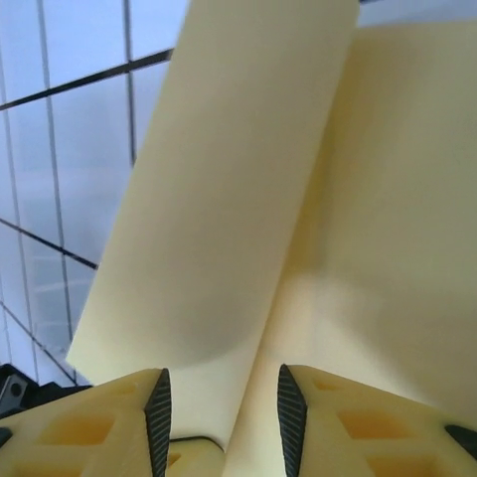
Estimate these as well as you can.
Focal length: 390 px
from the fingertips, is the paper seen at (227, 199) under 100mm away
yes
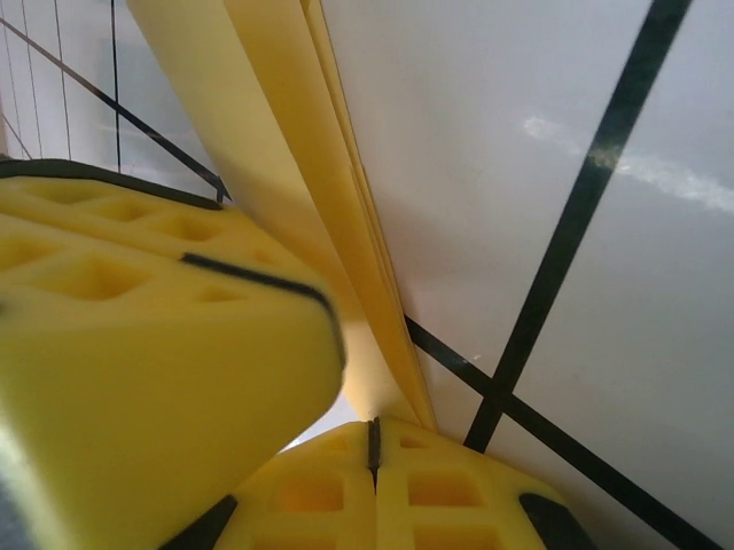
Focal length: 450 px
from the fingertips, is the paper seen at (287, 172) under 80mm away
yes
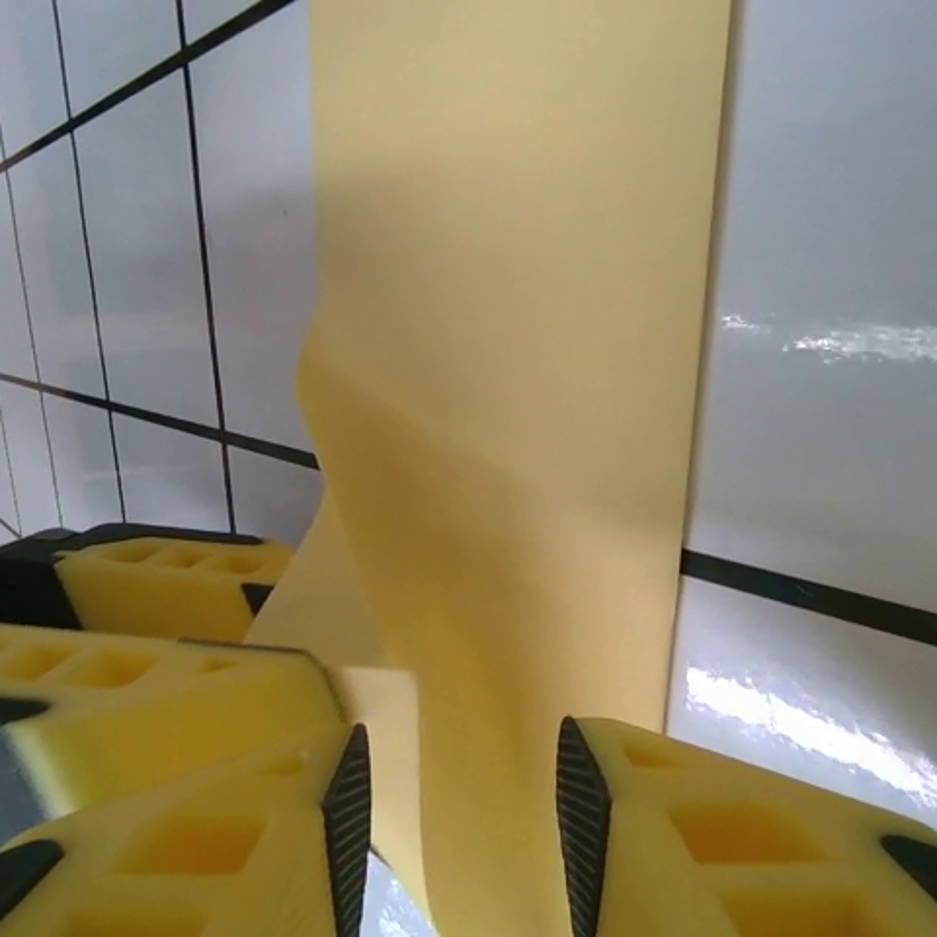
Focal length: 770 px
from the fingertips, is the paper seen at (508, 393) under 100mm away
yes
